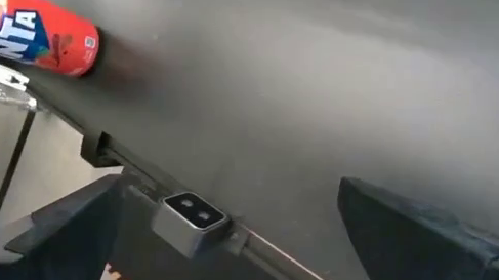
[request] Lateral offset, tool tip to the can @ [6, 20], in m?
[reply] left 0.176 m
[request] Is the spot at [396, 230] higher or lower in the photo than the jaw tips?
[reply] lower
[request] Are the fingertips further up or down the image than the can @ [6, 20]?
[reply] down
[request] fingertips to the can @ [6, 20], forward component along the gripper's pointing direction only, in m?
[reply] 0.199 m
